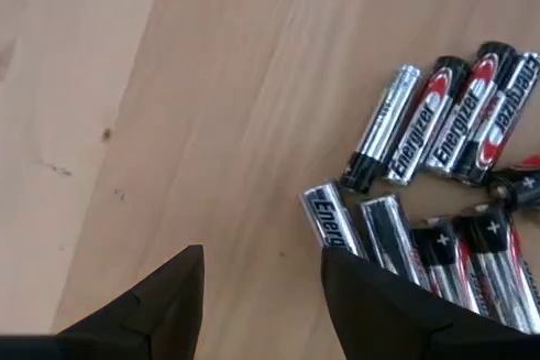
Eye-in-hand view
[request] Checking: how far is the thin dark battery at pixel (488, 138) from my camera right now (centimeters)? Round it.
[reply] Maybe 11 centimeters.
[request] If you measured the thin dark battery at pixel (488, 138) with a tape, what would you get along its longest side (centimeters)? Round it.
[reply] Roughly 4 centimeters.
